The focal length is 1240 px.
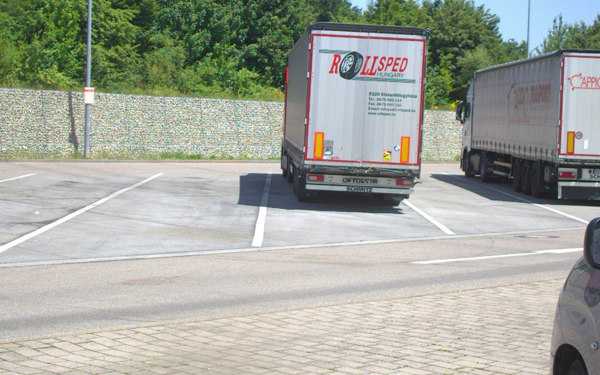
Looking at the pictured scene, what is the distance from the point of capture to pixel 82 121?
48.3 meters

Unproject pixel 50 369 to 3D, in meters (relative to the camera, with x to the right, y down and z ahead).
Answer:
(-1.53, 1.11, 7.61)

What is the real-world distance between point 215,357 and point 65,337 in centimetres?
172

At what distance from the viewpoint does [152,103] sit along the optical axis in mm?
50847

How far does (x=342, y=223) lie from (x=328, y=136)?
11.8ft

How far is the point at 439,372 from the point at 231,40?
5015cm

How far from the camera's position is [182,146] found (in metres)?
51.7

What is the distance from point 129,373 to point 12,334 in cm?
240

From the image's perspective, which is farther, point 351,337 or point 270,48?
point 270,48

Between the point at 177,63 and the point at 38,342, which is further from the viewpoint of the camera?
the point at 177,63

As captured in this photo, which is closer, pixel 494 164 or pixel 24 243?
pixel 24 243

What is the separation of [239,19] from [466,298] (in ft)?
155

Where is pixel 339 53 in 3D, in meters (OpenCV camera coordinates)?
(0.84, -2.83, 26.50)

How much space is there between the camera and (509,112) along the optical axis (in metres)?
40.5

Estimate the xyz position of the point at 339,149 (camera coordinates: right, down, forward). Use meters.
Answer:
(0.85, -0.82, 26.65)

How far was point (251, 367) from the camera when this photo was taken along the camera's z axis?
25.7 feet

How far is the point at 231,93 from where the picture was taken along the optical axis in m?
56.7

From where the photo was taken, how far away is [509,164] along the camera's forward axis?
41.0 metres

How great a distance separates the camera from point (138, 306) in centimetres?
1143

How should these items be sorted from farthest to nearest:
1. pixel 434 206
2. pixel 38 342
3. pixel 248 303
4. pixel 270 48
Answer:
pixel 270 48 → pixel 434 206 → pixel 248 303 → pixel 38 342

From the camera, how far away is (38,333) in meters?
9.65

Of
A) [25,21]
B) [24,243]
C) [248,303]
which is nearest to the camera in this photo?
[248,303]

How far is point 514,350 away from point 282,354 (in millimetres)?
1690
